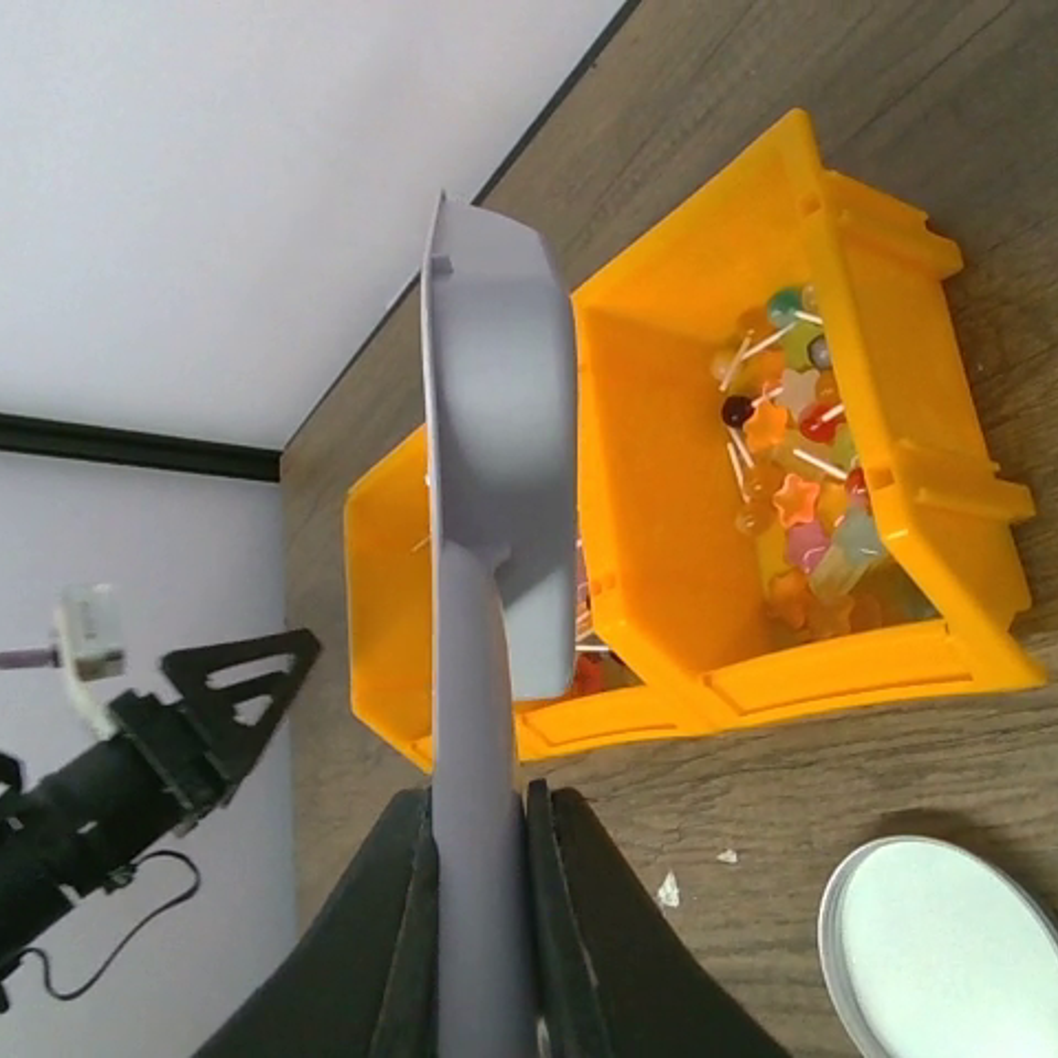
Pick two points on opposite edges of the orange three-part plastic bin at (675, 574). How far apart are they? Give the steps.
True size ≈ 18.8 cm
Edges: (710, 181), (789, 718)
Apparent size = √((789 − 710)² + (718 − 181)²) = 543 px
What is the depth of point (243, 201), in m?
0.616
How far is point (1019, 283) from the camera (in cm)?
27.8
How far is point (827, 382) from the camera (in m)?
0.330
